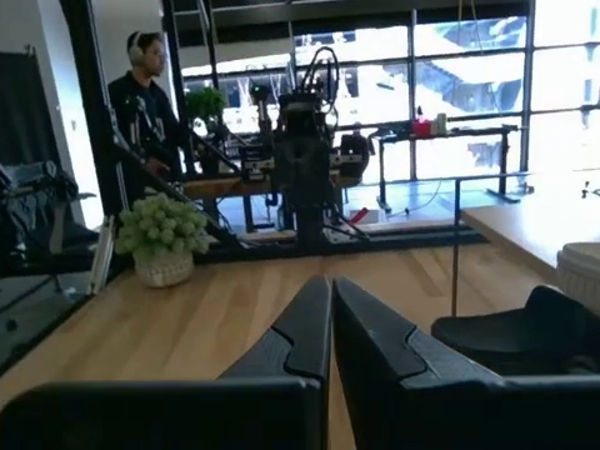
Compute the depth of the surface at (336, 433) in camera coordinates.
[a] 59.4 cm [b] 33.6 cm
b

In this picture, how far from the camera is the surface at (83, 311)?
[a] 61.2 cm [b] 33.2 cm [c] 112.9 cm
a

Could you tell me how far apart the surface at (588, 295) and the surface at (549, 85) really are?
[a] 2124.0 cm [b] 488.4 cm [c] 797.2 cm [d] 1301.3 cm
b

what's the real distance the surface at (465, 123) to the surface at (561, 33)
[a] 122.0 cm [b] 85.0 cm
a

